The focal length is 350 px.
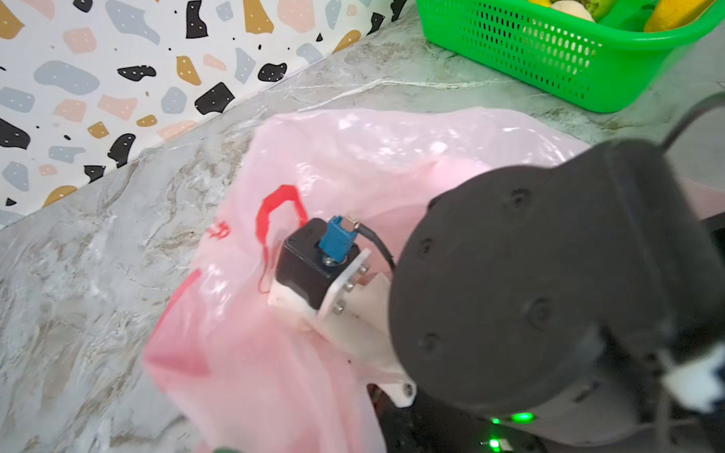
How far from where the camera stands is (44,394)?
0.32 metres

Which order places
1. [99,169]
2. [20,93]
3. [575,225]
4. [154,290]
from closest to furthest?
[575,225] → [154,290] → [20,93] → [99,169]

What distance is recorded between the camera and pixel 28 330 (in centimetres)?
36.5

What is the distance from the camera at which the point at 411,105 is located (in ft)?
1.53

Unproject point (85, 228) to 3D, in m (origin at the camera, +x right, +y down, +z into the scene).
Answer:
(-0.338, 0.004, 0.441)

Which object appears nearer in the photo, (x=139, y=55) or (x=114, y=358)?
(x=114, y=358)

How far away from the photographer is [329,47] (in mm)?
610

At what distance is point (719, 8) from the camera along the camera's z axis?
32.0cm

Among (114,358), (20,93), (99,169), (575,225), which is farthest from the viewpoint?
(99,169)

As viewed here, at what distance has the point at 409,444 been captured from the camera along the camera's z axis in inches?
6.12

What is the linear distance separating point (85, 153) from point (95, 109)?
6.0cm

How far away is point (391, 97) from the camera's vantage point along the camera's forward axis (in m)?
0.48

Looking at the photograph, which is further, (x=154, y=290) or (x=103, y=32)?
(x=103, y=32)

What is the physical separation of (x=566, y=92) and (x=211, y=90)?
1.560 feet

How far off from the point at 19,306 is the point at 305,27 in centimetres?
50.1

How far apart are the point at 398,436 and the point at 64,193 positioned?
1.886ft

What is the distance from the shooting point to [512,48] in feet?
1.40

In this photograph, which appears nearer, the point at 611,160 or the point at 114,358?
the point at 611,160

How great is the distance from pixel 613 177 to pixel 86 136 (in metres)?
0.60

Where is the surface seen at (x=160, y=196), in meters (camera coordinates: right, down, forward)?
(-0.250, -0.032, 0.448)

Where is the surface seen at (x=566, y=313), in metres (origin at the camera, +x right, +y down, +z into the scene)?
(0.037, 0.015, 0.061)

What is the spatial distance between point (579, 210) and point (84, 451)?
39.2 cm

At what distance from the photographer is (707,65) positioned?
1.376 feet
